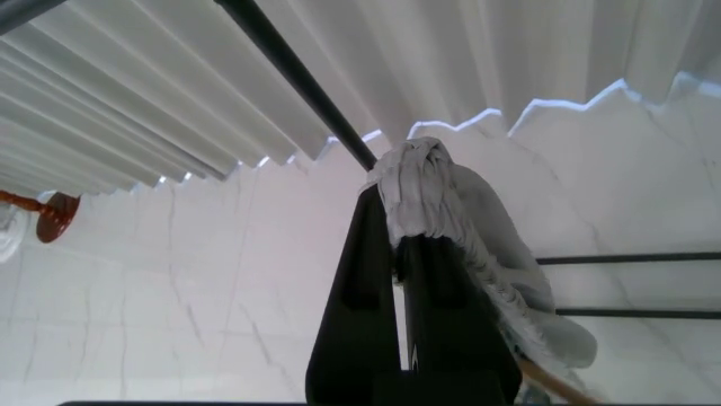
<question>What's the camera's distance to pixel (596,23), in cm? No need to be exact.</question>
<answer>92 cm.</answer>
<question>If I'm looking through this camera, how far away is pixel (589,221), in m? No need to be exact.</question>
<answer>1.06 m.</answer>
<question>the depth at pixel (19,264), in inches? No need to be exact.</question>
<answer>88 in.</answer>
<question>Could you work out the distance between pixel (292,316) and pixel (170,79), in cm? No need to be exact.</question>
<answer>93 cm.</answer>
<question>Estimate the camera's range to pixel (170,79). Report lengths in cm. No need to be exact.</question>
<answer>122 cm.</answer>
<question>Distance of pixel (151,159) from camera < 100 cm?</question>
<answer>No.</answer>
